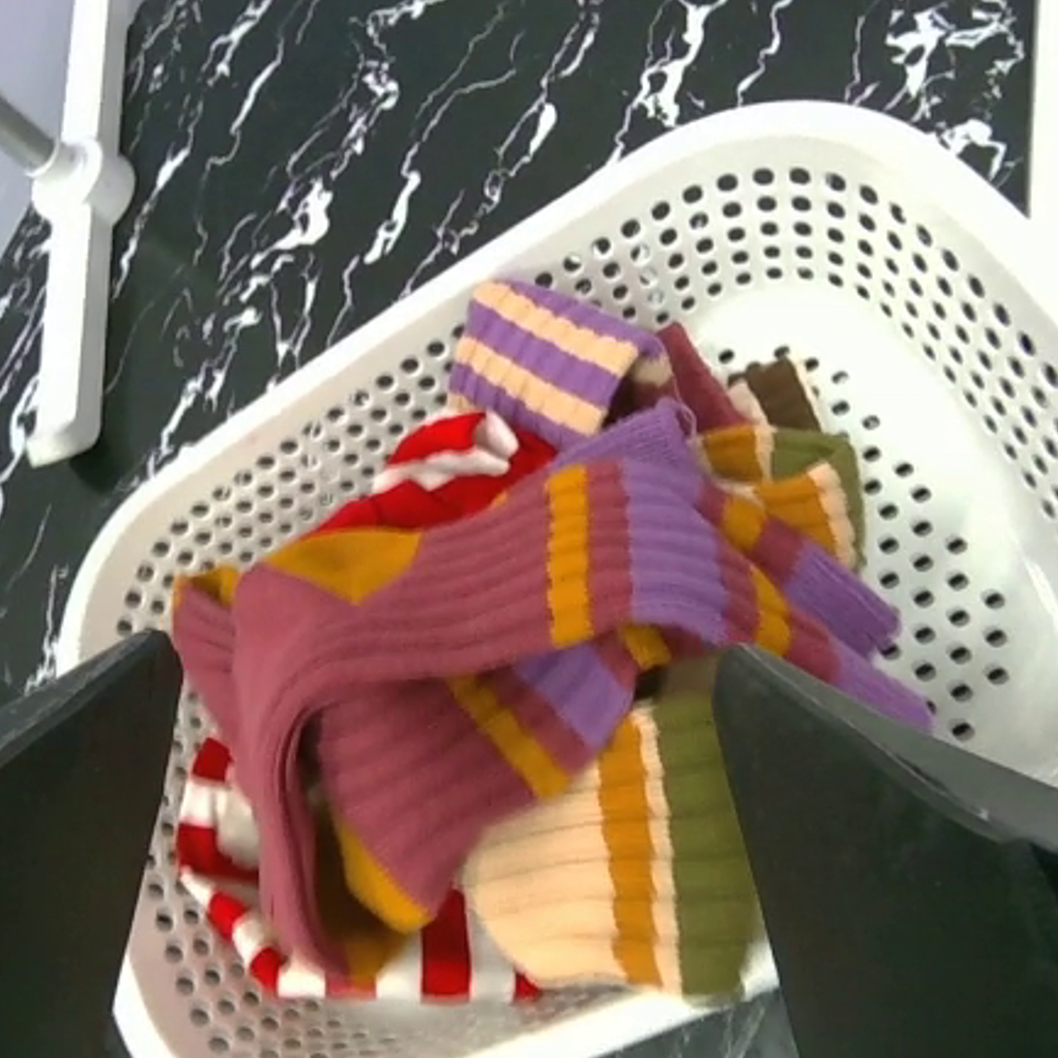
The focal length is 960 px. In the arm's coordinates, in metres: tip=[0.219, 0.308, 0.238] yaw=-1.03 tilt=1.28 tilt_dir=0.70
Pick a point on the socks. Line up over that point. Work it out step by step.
Socks: pixel (487, 607)
Going straight down, the gripper lands at: (647, 762)
Offset right in the picture ≈ -0.030 m
Offset up in the picture ≈ 0.038 m
Picture right, in the arm's axes = (cos(yaw), sin(yaw)) = (cos(-1.03), sin(-1.03)) = (0.515, -0.857)
Picture up, in the arm's axes = (-sin(yaw), cos(yaw)) = (0.857, 0.515)
Move = offset right · picture right + offset up · picture up = -0.030 · (0.515, -0.857) + 0.038 · (0.857, 0.515) = (0.017, 0.045) m
New position = tip + move = (0.219, 0.308) + (0.017, 0.045) = (0.236, 0.353) m
Length of the move = √(0.017² + 0.045²) = 0.048 m
Lined up already (within 0.02 m)? 0.048 ≥ 0.02, so no
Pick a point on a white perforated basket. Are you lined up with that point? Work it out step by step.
White perforated basket: pixel (829, 155)
Going straight down, the gripper lands at: (647, 762)
Offset right in the picture ≈ 0.068 m
Offset up in the picture ≈ 0.185 m
Picture right, in the arm's axes = (cos(yaw), sin(yaw)) = (cos(-1.03), sin(-1.03)) = (0.515, -0.857)
Picture up, in the arm's axes = (-sin(yaw), cos(yaw)) = (0.857, 0.515)
Move = offset right · picture right + offset up · picture up = 0.068 · (0.515, -0.857) + 0.185 · (0.857, 0.515) = (0.194, 0.037) m
New position = tip + move = (0.219, 0.308) + (0.194, 0.037) = (0.413, 0.345) m
Length of the move = √(0.194² + 0.037²) = 0.197 m
Lined up (within 0.02 m)? 0.197 ≥ 0.02, so no
